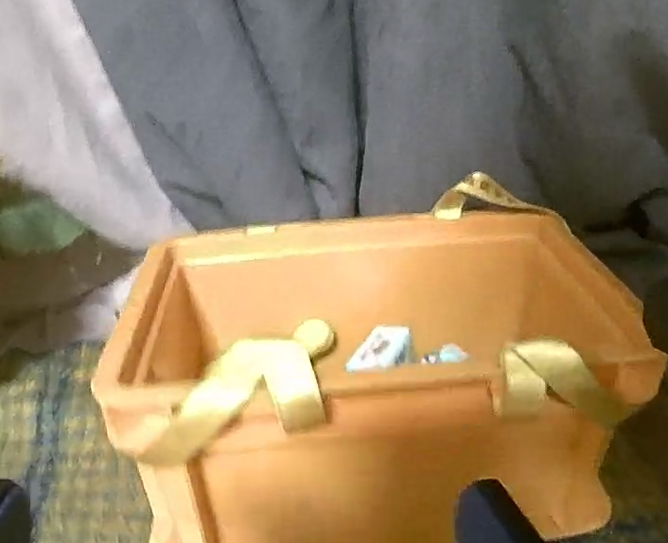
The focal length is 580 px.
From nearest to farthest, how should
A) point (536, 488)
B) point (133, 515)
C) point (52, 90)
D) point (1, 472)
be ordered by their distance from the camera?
point (536, 488) → point (133, 515) → point (1, 472) → point (52, 90)

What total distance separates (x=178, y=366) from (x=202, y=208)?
204 millimetres

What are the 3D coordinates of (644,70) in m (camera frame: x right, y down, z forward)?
(0.236, -0.152, 0.372)

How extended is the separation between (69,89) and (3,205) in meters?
0.12

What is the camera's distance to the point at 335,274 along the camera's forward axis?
1.351ft

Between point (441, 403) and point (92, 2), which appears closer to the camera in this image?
point (441, 403)

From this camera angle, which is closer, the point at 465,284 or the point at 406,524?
the point at 406,524

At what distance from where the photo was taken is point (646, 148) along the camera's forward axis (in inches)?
17.07

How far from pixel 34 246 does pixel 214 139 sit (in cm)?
16.6

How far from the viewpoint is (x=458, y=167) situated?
44.2cm

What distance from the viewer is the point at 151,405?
9.38 inches

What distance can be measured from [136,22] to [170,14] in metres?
0.03

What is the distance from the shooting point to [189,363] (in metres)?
0.39

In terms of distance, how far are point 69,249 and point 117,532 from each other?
0.25 meters

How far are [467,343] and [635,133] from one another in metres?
0.23

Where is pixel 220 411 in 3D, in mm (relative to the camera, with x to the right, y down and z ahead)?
(-47, 59, 237)

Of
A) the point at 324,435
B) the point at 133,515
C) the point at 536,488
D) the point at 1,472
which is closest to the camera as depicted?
the point at 324,435

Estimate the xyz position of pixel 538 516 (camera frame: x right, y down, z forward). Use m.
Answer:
(0.130, 0.145, 0.317)

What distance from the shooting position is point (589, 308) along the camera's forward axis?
1.062ft

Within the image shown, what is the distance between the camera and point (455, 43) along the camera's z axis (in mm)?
387

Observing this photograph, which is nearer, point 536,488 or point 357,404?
point 357,404

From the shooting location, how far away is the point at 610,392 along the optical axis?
0.25 meters

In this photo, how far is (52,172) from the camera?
45.9 cm
